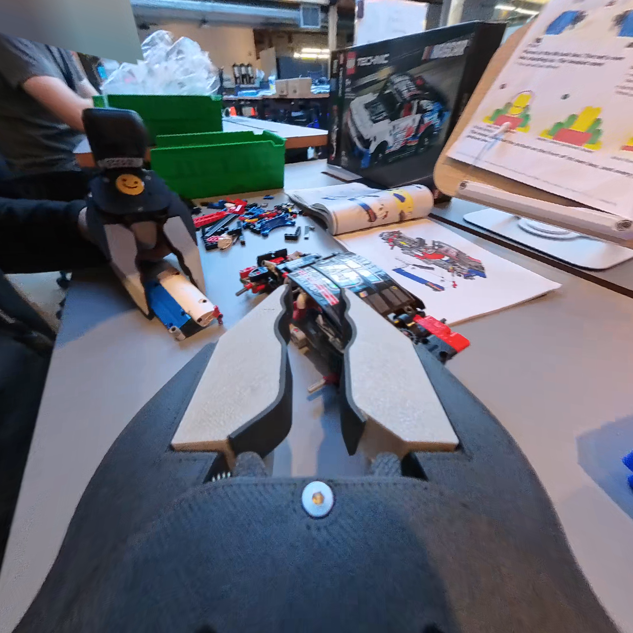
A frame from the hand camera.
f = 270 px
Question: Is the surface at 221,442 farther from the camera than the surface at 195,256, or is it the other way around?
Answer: That would be the surface at 195,256.

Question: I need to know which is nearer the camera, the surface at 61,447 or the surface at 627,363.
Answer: Pretty sure it's the surface at 61,447.

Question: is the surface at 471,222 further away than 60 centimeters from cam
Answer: Nope

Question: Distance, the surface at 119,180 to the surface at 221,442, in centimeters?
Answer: Estimated: 34.6 centimeters.

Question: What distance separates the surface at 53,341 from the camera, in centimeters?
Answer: Roughly 27.6 centimeters from the viewpoint.

